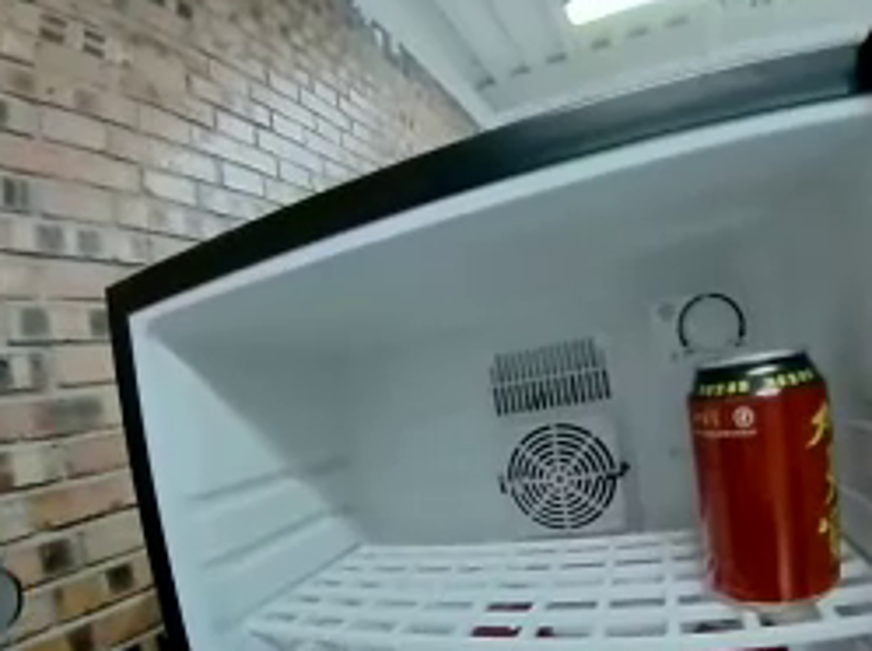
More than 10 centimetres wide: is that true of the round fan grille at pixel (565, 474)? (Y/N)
N

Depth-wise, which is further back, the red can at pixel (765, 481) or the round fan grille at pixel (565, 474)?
the round fan grille

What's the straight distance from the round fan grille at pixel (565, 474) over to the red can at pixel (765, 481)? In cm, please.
roughly 17.8 centimetres

